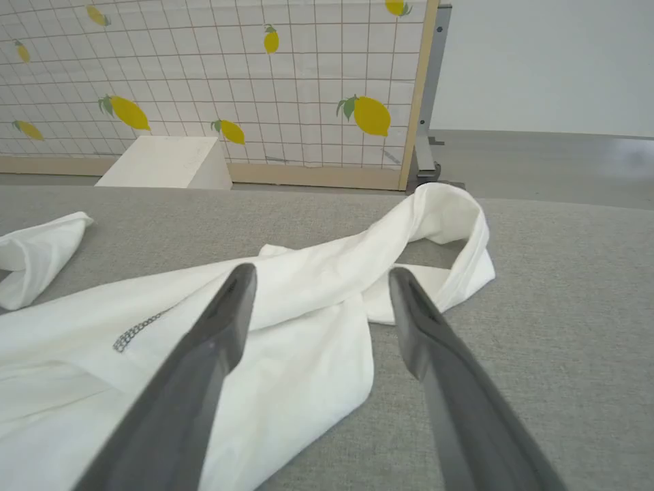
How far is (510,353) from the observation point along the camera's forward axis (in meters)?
0.210

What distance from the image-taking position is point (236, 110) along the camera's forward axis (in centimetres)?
75.5

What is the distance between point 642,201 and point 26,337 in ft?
3.693

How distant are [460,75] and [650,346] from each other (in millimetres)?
771

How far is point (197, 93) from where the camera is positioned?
0.735m

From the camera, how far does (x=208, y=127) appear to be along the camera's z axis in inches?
31.48

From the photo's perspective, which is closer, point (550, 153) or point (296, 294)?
point (296, 294)

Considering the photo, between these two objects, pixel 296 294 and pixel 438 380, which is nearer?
pixel 438 380

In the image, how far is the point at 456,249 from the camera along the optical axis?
0.272 m

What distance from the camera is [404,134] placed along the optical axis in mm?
758

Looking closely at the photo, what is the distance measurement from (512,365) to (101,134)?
40.16 inches

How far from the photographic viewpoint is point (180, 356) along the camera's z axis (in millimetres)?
70

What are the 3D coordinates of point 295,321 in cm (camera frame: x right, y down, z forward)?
(-2.0, 4.8, 21.0)

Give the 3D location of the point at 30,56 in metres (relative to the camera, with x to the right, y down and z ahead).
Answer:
(-0.675, -0.432, 0.700)

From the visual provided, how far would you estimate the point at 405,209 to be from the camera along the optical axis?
252mm

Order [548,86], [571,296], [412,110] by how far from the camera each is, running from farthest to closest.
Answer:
[548,86]
[412,110]
[571,296]

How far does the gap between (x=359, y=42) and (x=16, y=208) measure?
59.8 cm

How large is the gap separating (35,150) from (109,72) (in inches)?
16.43

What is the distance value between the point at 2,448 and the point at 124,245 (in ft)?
0.518

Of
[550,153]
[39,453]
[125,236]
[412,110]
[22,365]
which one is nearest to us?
[39,453]

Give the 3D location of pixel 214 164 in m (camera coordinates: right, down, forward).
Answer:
(-0.275, -0.197, 0.805)

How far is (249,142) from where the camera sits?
0.816 metres

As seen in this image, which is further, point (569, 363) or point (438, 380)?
point (569, 363)
